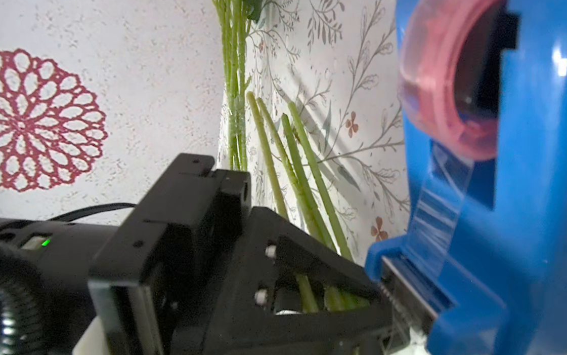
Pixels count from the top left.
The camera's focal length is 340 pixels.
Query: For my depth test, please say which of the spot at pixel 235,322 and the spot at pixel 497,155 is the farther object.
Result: The spot at pixel 235,322
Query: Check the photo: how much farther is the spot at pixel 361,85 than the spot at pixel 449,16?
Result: ~12.5 cm
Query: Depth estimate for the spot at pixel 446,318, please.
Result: ~7.6 cm
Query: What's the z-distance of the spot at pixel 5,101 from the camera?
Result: ~59.3 cm
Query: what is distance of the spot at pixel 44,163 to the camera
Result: ~64.4 cm
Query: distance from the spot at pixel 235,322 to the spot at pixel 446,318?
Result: ~6.9 cm
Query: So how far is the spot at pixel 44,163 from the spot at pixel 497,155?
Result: ~71.3 cm
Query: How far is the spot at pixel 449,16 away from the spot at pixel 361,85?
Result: ~12.7 cm
